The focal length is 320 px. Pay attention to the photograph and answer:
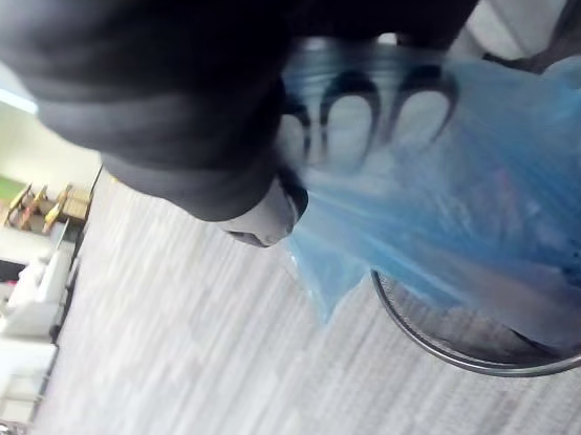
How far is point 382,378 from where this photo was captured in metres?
0.511

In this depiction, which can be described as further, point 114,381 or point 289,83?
point 114,381

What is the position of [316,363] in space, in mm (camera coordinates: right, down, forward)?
(52, 292, 634)

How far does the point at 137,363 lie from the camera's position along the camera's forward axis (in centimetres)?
149.4

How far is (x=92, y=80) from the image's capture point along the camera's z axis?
4.6 cm

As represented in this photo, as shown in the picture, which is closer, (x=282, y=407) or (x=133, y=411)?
(x=282, y=407)

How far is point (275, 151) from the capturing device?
0.133 metres

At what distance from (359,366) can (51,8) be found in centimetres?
60.6

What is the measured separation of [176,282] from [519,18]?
1442 mm

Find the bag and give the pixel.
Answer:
(470, 237)

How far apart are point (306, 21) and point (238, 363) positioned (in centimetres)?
90.0

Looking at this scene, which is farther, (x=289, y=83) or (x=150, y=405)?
(x=150, y=405)

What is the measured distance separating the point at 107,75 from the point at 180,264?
154.1 cm

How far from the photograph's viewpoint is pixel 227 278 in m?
1.071

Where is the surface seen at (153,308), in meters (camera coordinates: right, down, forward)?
(-0.675, 0.450, 1.575)

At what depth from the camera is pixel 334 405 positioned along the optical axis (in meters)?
0.567

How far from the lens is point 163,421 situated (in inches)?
42.72

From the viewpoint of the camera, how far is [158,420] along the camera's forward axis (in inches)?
43.62
